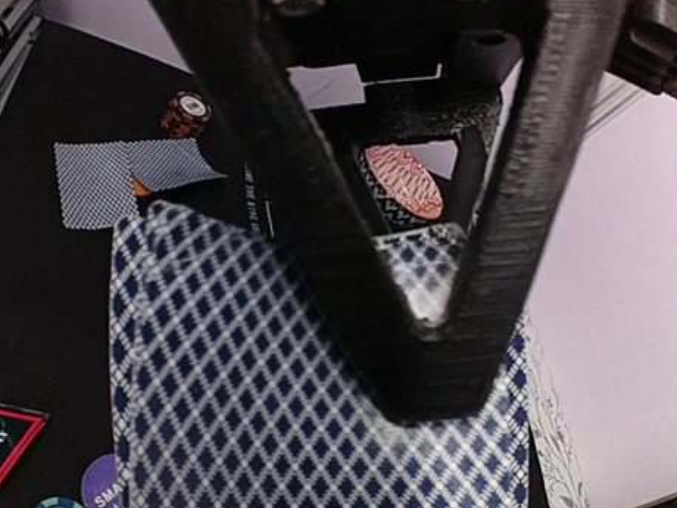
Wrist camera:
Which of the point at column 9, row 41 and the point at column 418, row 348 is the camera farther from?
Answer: My answer is the point at column 9, row 41.
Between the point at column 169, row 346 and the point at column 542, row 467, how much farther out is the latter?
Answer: Something like 45.8 cm.
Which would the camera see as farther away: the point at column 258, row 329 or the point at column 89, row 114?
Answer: The point at column 89, row 114 is deeper.
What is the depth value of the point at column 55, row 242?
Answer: Its depth is about 30.9 cm.
